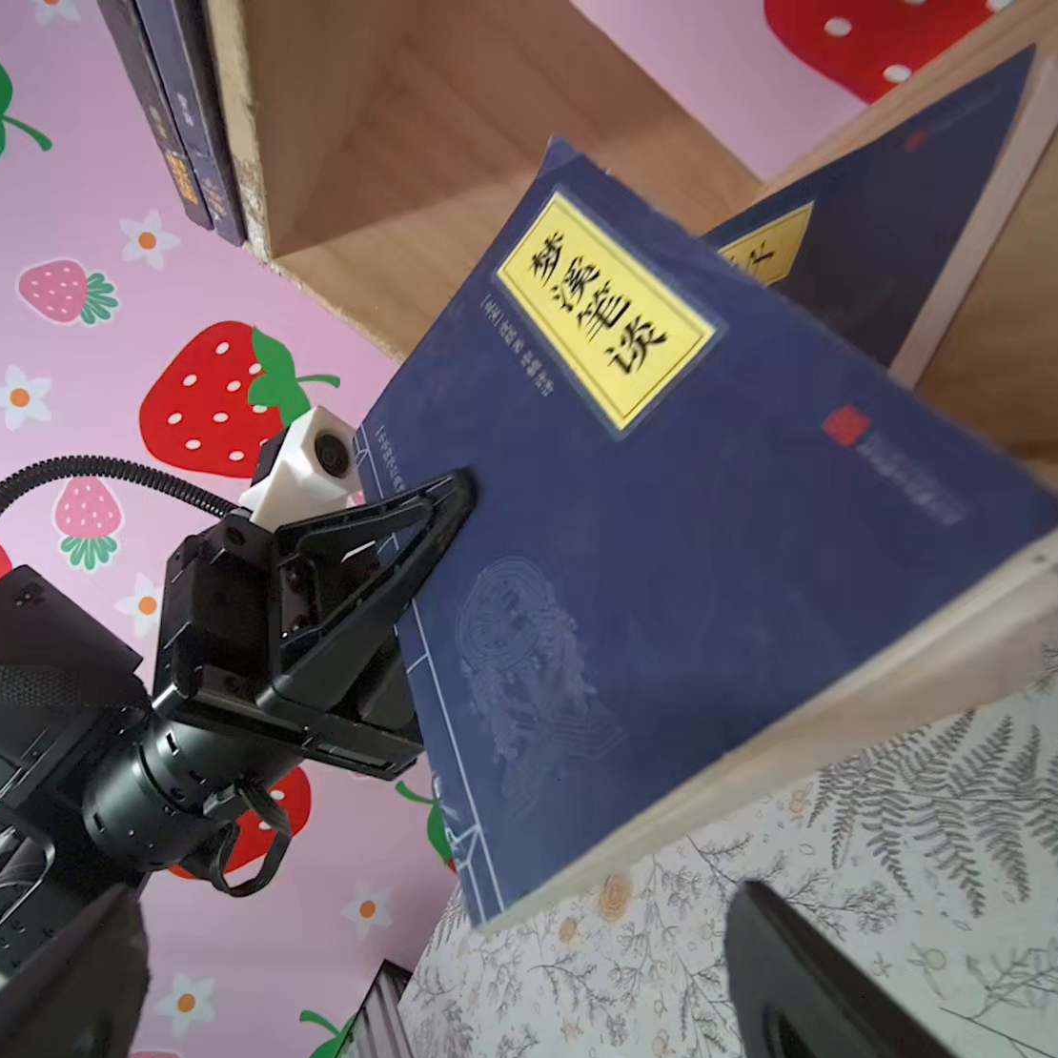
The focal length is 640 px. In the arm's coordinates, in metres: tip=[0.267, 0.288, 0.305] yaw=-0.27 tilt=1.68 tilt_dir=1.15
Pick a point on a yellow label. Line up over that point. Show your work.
Yellow label: at (609, 315)
Where the gripper would land: right of the image
Offset right in the image: about 0.099 m, ignoring height (the point only appears left of the landing spot because of the viewpoint)
Offset up in the image: about 0.108 m
Image right, in the arm's axes = (cos(yaw), sin(yaw)) = (cos(-0.27), sin(-0.27)) = (0.964, -0.267)
Image up, in the arm's axes = (-sin(yaw), cos(yaw)) = (0.267, 0.964)
Move = offset right * image right + offset up * image up = 0.099 * (0.964, -0.267) + 0.108 * (0.267, 0.964) = (0.124, 0.078) m
Goal = tip + move = (0.267, 0.288) + (0.124, 0.078) = (0.391, 0.366) m
Distance to move = sqrt(0.124^2 + 0.078^2) = 0.146 m
Lined up already (within 0.02 m)? 0.146 >= 0.02, so no
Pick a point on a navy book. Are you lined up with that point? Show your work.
Navy book: at (736, 538)
Where the gripper would land: right of the image
Offset right in the image: about 0.071 m, ignoring height (the point only appears left of the landing spot because of the viewpoint)
Offset up in the image: about 0.049 m
Image right, in the arm's axes = (cos(yaw), sin(yaw)) = (cos(-0.27), sin(-0.27)) = (0.964, -0.267)
Image up, in the arm's axes = (-sin(yaw), cos(yaw)) = (0.267, 0.964)
Move = offset right * image right + offset up * image up = 0.071 * (0.964, -0.267) + 0.049 * (0.267, 0.964) = (0.082, 0.028) m
Goal = tip + move = (0.267, 0.288) + (0.082, 0.028) = (0.349, 0.316) m
Distance to move = sqrt(0.082^2 + 0.028^2) = 0.087 m
Lined up (within 0.02 m)? 0.087 >= 0.02, so no
